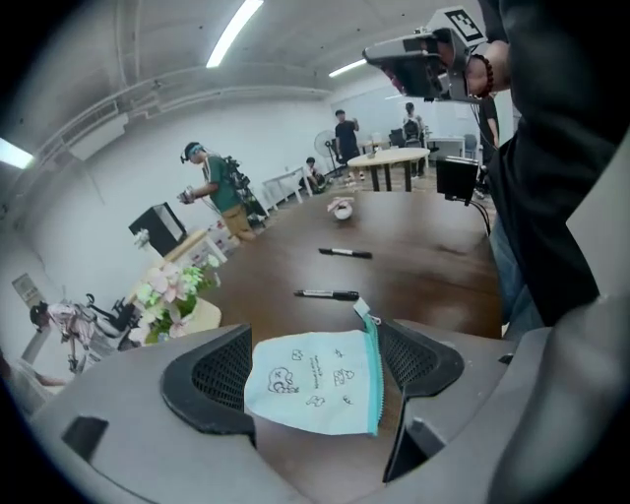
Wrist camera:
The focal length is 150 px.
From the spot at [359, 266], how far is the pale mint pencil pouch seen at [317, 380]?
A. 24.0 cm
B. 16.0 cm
A. 24.0 cm
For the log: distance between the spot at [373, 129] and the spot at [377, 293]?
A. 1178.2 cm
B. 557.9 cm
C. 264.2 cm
B. 557.9 cm
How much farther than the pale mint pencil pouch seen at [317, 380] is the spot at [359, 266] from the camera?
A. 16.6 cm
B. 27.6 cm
A. 16.6 cm
